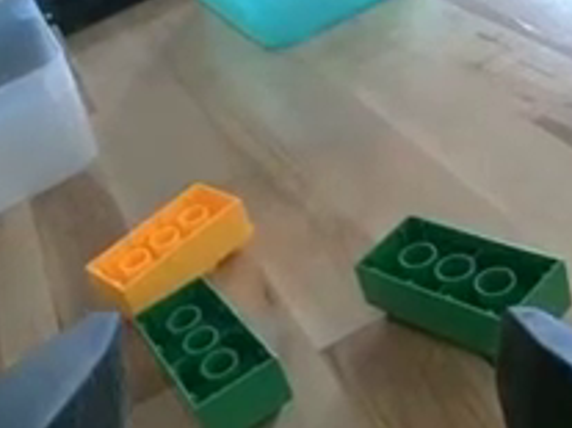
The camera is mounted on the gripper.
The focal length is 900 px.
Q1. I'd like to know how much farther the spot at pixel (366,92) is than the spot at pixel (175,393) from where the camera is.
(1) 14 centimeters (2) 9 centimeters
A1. 1

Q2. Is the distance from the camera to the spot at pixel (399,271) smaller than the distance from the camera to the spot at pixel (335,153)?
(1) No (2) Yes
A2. 2

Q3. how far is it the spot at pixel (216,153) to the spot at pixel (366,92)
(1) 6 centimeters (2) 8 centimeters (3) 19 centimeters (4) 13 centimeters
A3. 2

